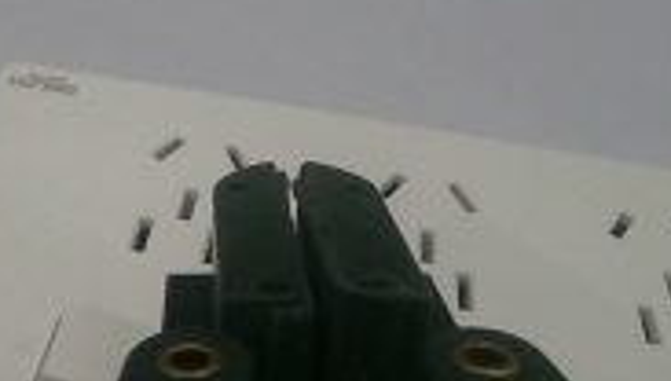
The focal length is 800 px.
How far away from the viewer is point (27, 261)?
0.432ft

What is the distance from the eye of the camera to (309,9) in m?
0.25

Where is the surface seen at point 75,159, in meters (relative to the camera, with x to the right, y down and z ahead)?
(-0.051, -0.006, 0.152)

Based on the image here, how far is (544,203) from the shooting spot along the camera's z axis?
166mm

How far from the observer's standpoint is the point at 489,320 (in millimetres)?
142

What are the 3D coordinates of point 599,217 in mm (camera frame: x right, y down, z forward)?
(50, 5, 166)

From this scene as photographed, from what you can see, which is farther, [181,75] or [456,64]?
[456,64]

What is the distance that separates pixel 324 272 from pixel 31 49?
163 mm

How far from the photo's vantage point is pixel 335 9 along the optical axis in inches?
9.84

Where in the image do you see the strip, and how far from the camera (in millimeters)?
(533, 291), 149 millimeters

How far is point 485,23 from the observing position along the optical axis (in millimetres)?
257

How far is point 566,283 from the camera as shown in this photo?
152 mm

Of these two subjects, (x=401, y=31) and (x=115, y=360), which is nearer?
(x=115, y=360)

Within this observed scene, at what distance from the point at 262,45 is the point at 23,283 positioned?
12.1 centimetres

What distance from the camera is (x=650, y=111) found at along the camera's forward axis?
237mm

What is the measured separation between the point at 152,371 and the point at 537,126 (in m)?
0.17

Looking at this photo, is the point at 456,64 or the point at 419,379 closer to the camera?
the point at 419,379

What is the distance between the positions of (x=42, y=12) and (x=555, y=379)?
19.8 centimetres
